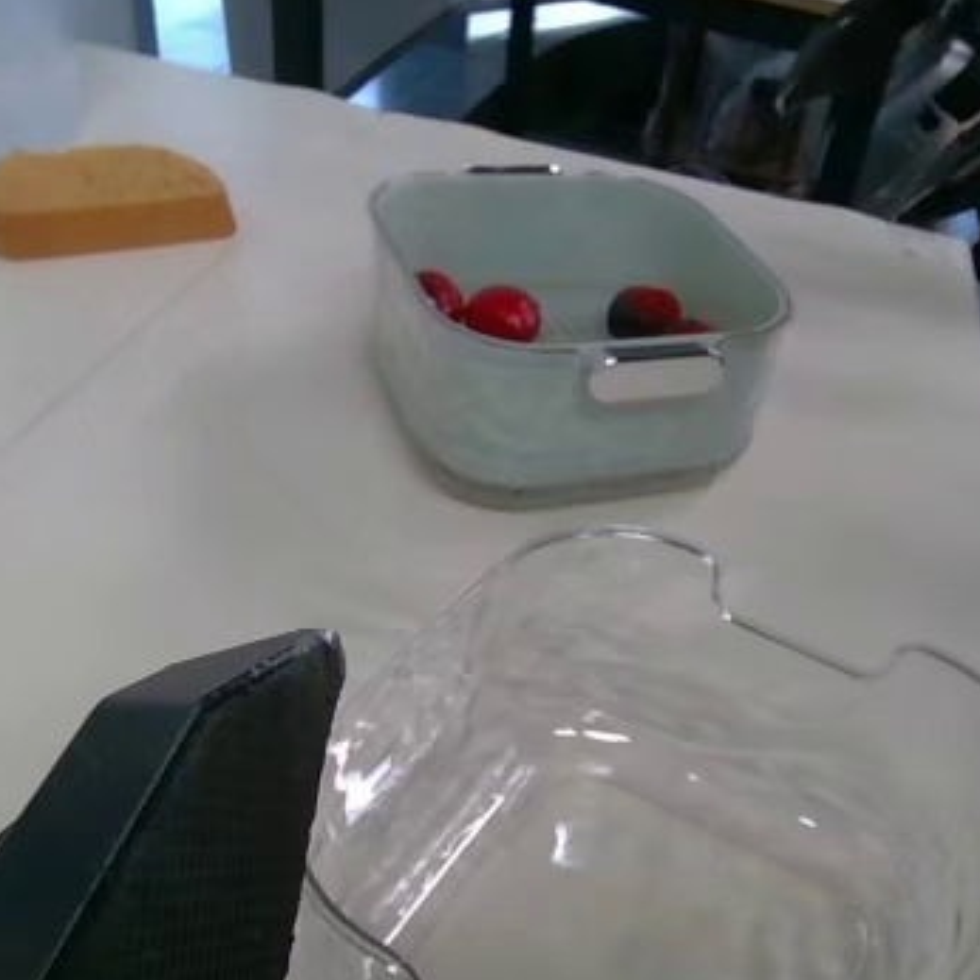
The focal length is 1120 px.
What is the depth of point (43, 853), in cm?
6.1
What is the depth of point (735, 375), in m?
0.427
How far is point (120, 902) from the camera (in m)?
0.060
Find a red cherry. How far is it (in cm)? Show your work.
Pixel: (499, 312)
Opposite edges: (465, 314), (539, 314)
Size in the image = 539 - 465 = 74 px
Real size: about 3.0 cm
Depth = focal length * real size / size in the image = 1120 * 3.0 / 74 = 45.4 cm
